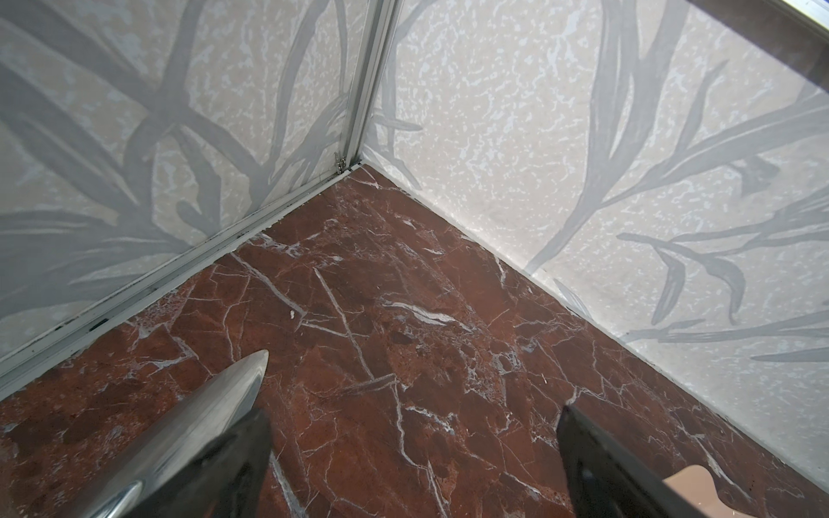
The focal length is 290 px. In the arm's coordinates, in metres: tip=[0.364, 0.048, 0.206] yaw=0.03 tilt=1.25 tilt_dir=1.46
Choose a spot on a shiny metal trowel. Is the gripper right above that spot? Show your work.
Shiny metal trowel: pixel (162, 450)
Going straight down, the gripper lands at: (311, 501)
Offset right in the image ~ -0.107 m
Offset up in the image ~ 0.021 m
Image right, in the arm's axes = (cos(yaw), sin(yaw)) = (cos(0.03), sin(0.03)) = (1.000, 0.030)
Image up, in the arm's axes = (-sin(yaw), cos(yaw)) = (-0.030, 1.000)
Move = offset right * image right + offset up * image up = -0.107 * (1.000, 0.030) + 0.021 * (-0.030, 1.000) = (-0.108, 0.018) m
Goal = tip + move = (0.364, 0.048) + (-0.108, 0.018) = (0.256, 0.066) m
Length of the move = sqrt((-0.108)**2 + 0.018**2) = 0.109 m
Lined up (within 0.02 m)? 0.109 >= 0.02, so no
